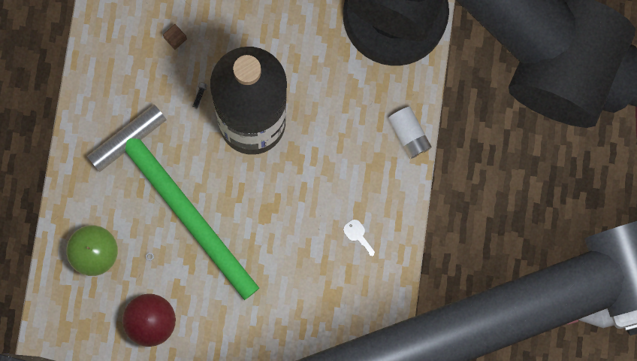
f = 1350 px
How far into the scene is the bolt located at [200, 94], counting from the camera? -> 5.8 feet
Which is closer to the camera if you compare the key located at [357, 234] and the point at [435, 283]? -> the key located at [357, 234]
Along the viewing direction, how far away is the battery located at [409, 132]? -> 5.8 feet
